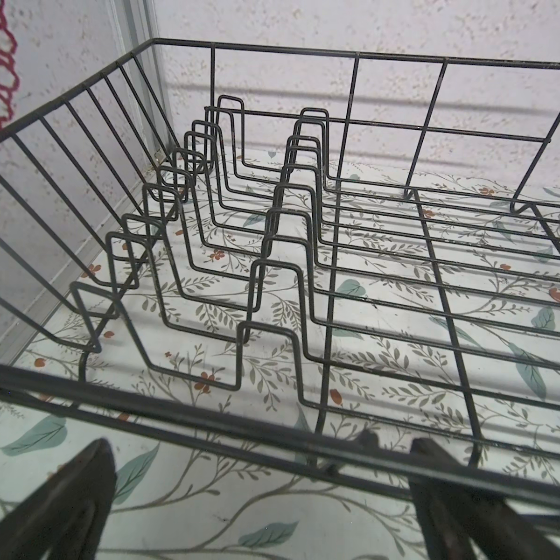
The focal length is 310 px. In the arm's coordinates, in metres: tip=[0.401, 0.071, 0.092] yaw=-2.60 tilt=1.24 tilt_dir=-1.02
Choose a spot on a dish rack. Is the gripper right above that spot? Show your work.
Dish rack: pixel (530, 275)
Spot straight below the gripper: (262, 518)
Offset right in the picture ≈ 0.233 m
Offset up in the picture ≈ 0.161 m
Picture right, in the arm's axes = (cos(yaw), sin(yaw)) = (cos(-2.60), sin(-2.60)) = (-0.857, -0.516)
Picture up, in the arm's axes = (-sin(yaw), cos(yaw)) = (0.516, -0.857)
Move = offset right × picture right + offset up × picture up = 0.233 × (-0.857, -0.516) + 0.161 × (0.516, -0.857) = (-0.117, -0.258) m
Goal = tip + move = (0.401, 0.071) + (-0.117, -0.258) = (0.284, -0.187) m
Length of the move = √((-0.117)² + (-0.258)²) = 0.283 m
Lined up (within 0.02 m)? 0.283 ≥ 0.02, so no
